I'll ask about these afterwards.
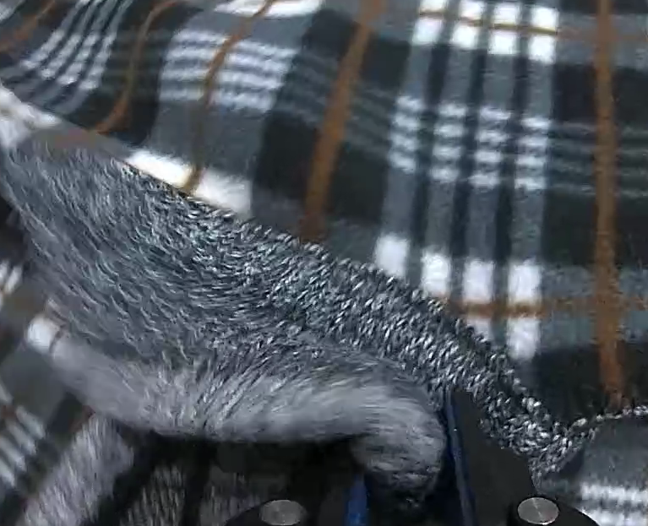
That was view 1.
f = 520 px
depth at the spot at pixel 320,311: 11.2 centimetres
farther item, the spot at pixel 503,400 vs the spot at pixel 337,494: the spot at pixel 503,400
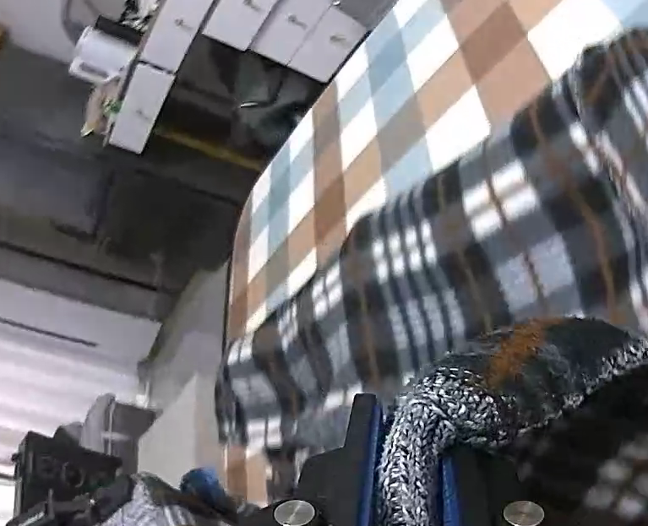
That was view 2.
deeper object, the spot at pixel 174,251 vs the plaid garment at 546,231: the spot at pixel 174,251
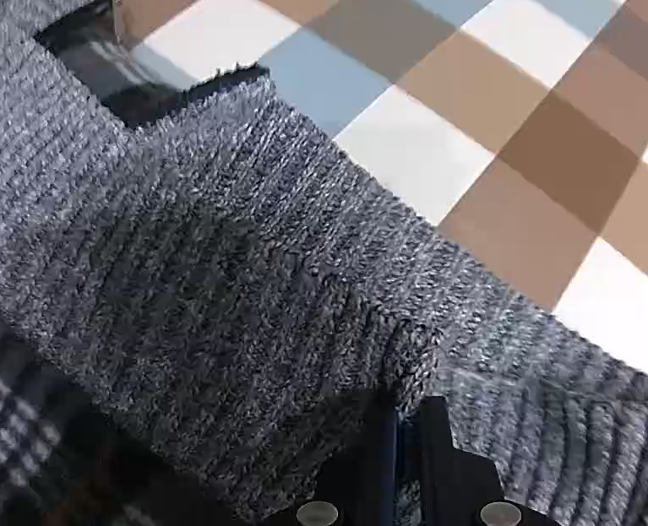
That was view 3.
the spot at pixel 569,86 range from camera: 23.6 centimetres
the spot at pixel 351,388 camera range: 13.7 centimetres
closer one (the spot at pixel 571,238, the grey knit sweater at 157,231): the grey knit sweater at 157,231
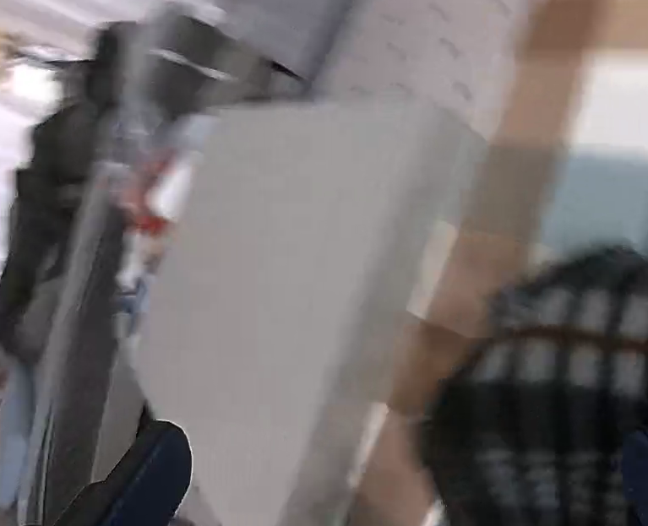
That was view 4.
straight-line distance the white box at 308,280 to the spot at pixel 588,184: 20.0 centimetres
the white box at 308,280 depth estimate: 36.8 centimetres
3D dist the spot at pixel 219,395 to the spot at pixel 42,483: 150.8 centimetres
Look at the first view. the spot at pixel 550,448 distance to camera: 10.5 centimetres
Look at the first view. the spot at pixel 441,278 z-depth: 12.1 centimetres
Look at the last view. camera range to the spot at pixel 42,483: 148.4 centimetres
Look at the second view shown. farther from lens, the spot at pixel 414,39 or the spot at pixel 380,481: the spot at pixel 414,39
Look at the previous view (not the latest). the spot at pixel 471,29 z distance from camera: 24.6 centimetres
